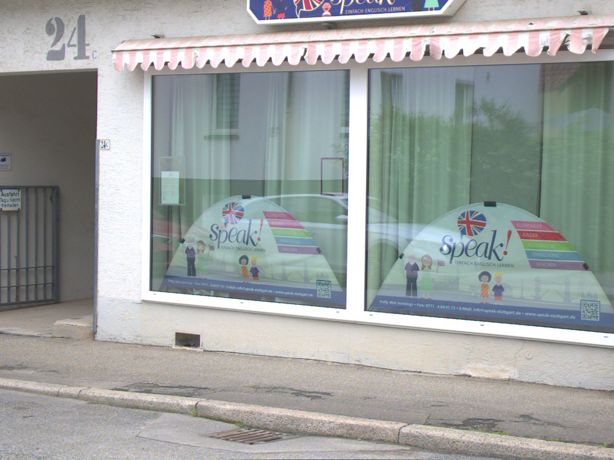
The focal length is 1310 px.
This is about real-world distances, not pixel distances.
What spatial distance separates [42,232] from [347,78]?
5.82 m

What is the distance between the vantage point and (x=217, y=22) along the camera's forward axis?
11740 mm

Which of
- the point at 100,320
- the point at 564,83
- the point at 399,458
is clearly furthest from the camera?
the point at 100,320

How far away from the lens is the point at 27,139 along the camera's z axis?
15.1 m

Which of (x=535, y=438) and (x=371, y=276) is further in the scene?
(x=371, y=276)

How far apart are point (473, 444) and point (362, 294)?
281 cm

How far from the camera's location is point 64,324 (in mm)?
14482

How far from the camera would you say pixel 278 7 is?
36.5 feet

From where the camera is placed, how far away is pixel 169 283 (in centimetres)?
1246

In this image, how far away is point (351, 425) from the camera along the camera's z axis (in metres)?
8.88

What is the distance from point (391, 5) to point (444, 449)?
12.5 feet

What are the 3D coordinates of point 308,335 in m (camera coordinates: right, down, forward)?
(0.01, 0.90, 11.27)

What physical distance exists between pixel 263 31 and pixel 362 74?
3.38 feet

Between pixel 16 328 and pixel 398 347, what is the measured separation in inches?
203

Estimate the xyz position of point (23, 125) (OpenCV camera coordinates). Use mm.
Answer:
(-3237, -1189, 15094)

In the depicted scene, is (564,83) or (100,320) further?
(100,320)

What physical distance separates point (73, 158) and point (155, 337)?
415 cm

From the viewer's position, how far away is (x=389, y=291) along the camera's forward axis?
10885 mm

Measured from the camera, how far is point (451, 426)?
29.2ft

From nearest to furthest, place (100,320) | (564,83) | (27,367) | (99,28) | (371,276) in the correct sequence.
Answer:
(564,83) < (371,276) < (27,367) < (99,28) < (100,320)

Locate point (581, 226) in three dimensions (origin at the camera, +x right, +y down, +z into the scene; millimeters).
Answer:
(2077, -27, 9929)

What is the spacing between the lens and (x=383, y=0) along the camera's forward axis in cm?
1043

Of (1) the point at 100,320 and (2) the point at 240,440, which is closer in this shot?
(2) the point at 240,440
